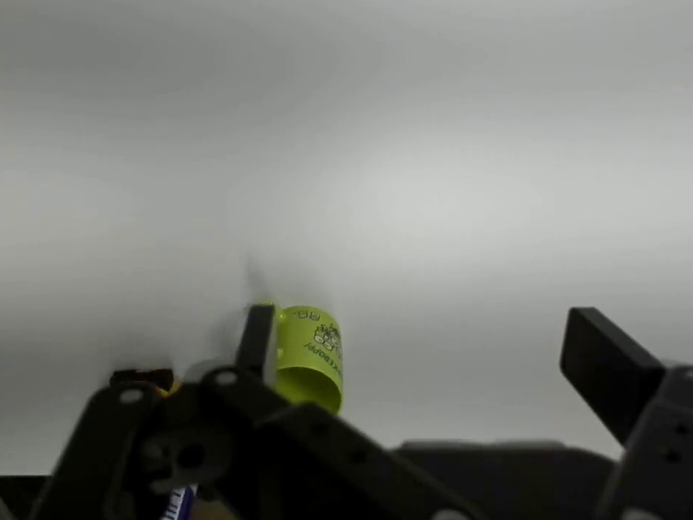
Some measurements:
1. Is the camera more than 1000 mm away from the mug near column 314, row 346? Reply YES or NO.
NO.
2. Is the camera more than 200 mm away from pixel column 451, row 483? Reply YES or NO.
NO.
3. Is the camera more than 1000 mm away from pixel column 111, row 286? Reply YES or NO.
NO.
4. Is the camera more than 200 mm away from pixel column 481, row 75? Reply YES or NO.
YES.
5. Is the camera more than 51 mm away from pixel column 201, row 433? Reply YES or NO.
YES.
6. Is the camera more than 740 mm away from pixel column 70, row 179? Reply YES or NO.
NO.
